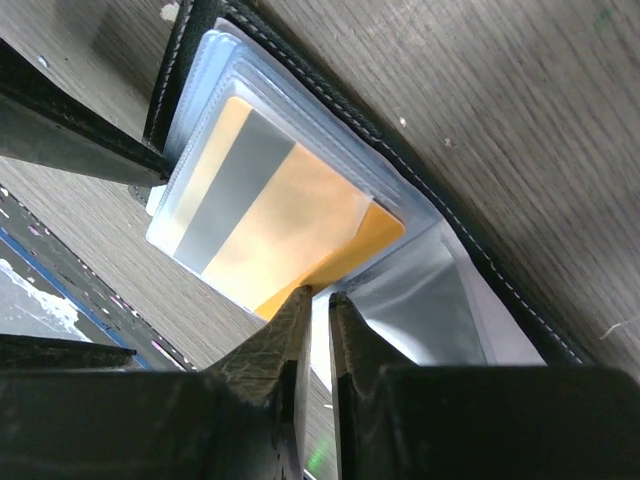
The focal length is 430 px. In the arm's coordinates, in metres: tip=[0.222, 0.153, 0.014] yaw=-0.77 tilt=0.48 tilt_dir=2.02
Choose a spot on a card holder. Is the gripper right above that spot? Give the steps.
Card holder: at (561, 350)
Going straight down, the gripper lands at: (330, 281)
Error right in the picture ≈ 0.074 m
Error up in the picture ≈ 0.008 m (measured in the arm's xy plane; from this camera angle, the point appears below the landing spot)
Picture right, in the arm's axes = (cos(yaw), sin(yaw)) = (cos(-0.77), sin(-0.77)) = (0.718, -0.696)
Picture up, in the arm's axes = (-sin(yaw), cos(yaw)) = (0.696, 0.718)
Move = error right · picture right + error up · picture up = 0.074 · (0.718, -0.696) + 0.008 · (0.696, 0.718) = (0.059, -0.046) m
Target = tip + move = (0.222, 0.153) + (0.059, -0.046) = (0.281, 0.107) m
Distance to move = √(0.059² + (-0.046)²) = 0.075 m
Lined up (within 0.02 m)? 0.075 ≥ 0.02, so no
